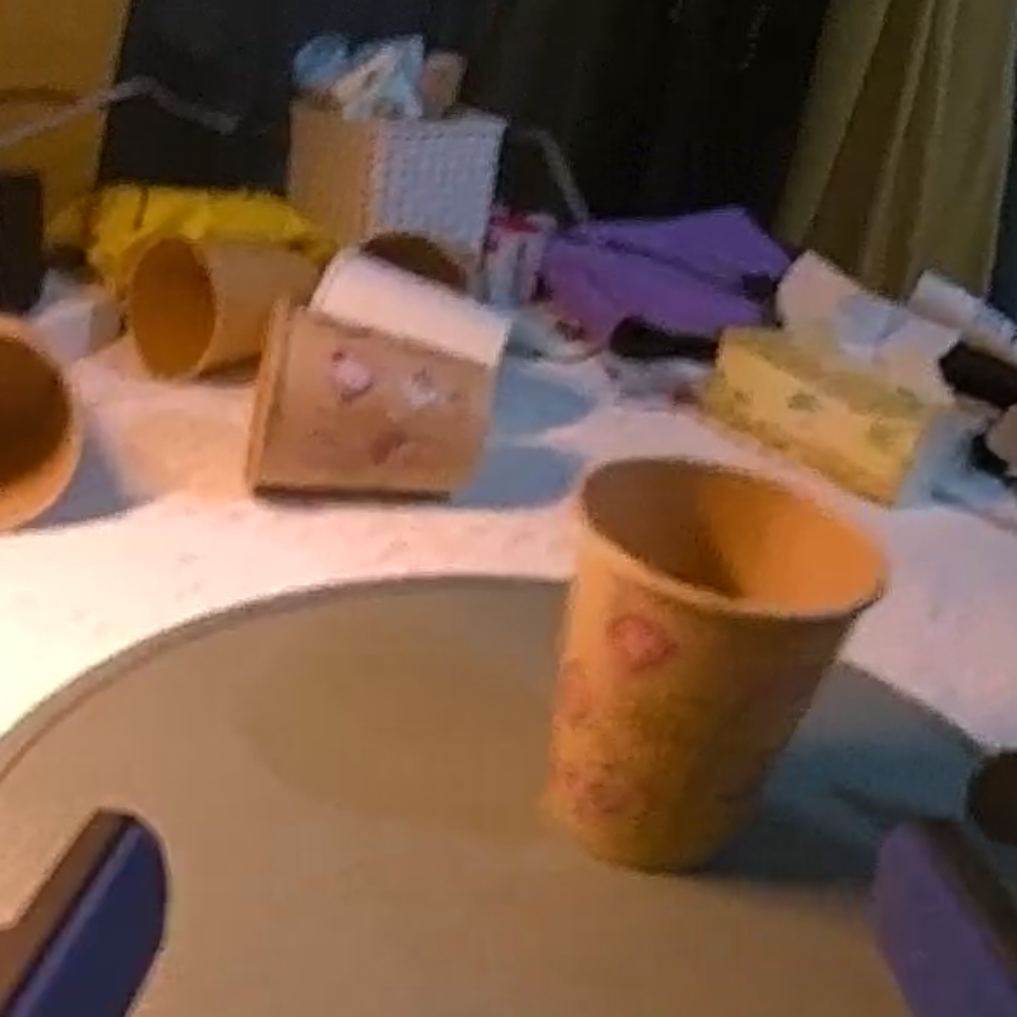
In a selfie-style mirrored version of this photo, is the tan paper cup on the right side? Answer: no
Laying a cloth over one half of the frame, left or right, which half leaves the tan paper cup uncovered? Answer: left
